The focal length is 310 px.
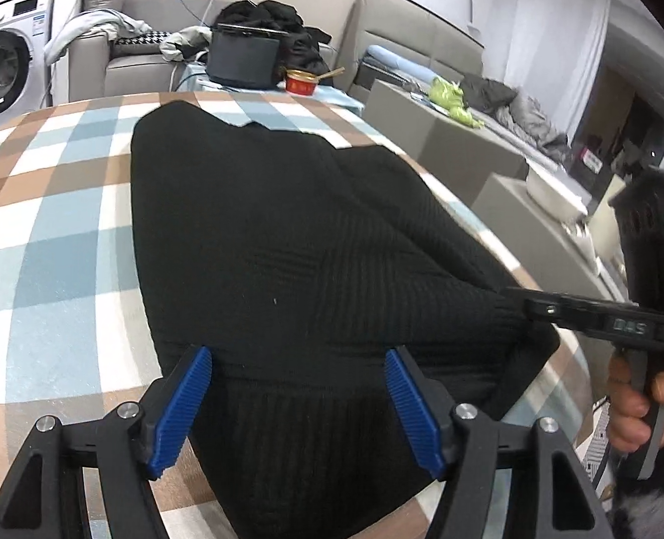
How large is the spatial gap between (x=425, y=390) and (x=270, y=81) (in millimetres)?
1118

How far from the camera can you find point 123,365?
13.7 cm

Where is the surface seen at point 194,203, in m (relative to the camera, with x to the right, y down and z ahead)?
(-0.092, -0.045, 0.190)

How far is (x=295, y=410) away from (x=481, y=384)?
0.131 m

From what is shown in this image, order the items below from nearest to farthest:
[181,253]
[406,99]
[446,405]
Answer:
[446,405] → [181,253] → [406,99]

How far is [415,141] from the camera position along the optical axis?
2.609ft

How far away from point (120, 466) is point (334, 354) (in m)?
0.116

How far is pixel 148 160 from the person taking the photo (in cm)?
20.8

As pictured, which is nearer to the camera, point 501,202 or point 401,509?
point 401,509

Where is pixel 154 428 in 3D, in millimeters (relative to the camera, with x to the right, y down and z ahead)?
(-43, 40, 60)

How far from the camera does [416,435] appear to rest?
0.259 ft

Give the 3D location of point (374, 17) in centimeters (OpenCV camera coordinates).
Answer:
(53.2, -261.8, 238.0)

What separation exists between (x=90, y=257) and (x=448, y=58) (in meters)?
4.214

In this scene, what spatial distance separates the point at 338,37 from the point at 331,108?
2890 mm

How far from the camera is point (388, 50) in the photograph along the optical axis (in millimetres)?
2502

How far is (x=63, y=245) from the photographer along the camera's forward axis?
0.170 m

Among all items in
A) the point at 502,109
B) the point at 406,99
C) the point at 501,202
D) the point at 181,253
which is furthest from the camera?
the point at 502,109

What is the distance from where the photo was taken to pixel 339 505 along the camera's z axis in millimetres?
104

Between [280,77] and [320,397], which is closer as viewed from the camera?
[320,397]

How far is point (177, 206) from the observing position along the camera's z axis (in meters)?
0.183

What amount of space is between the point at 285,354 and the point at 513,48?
4.756 m

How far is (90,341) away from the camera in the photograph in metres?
0.136

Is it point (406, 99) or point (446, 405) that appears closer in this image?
point (446, 405)
